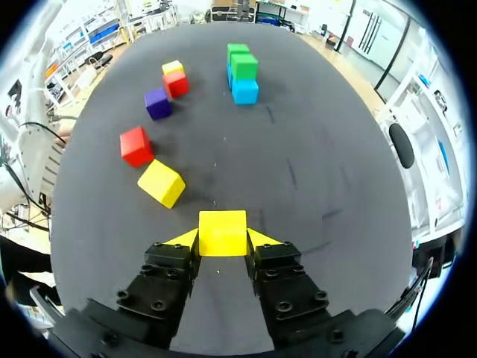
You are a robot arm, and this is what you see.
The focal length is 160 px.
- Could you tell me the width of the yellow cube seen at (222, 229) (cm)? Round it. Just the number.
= 3
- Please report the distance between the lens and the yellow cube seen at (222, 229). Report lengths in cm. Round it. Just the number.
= 10
